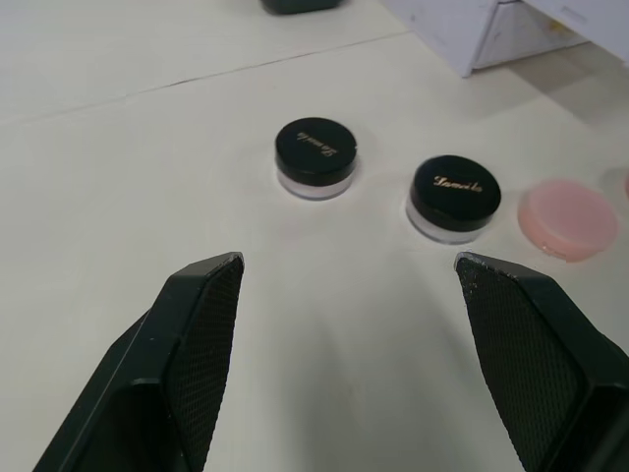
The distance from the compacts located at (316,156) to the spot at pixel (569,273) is 0.164 m.
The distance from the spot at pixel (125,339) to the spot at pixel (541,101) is 0.361 m.
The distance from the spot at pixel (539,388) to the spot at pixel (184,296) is 0.065 m.
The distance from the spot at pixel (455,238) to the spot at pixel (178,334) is 0.199 m.
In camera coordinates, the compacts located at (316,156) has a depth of 0.240 m.
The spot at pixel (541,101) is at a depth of 0.319 m.
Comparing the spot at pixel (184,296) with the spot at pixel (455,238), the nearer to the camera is the spot at pixel (184,296).
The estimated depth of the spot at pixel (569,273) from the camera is 0.223 m.
